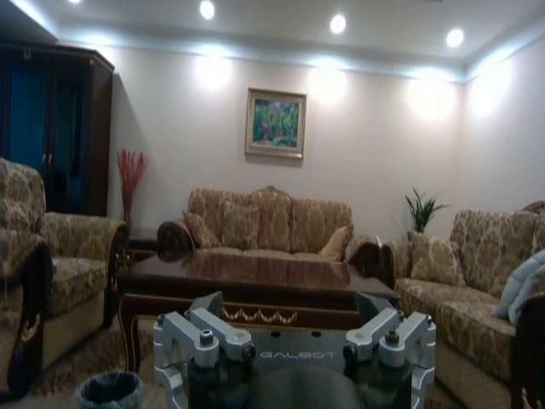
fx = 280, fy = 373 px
the depth at the table at (247, 276)? In m, please. Format: JSON
Answer: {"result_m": 1.80}
How far does the camera sit from the bin at (109, 391)? In m, please. Format: JSON
Answer: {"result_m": 1.18}
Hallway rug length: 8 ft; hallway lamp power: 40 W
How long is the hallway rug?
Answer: The hallway rug is 8 ft long.
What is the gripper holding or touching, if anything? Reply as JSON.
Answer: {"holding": null, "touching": null}
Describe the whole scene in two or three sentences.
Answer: This is a living room with ornate, floral-patterned seating arranged around a dark, glossy wooden table. A framed painting hangs on the pale back wall under bright ceiling lights, with a dark cabinet to the left and a green plant to the right. A gripper is visible in the foreground, and a lined bin stands at the lower left.
farther from camera: the surface at (302, 318) than the surface at (143, 20)? Format: JSON
Answer: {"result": false}
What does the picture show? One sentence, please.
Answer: A robot gripper faces a living room with patterned sofas around a dark wooden table.
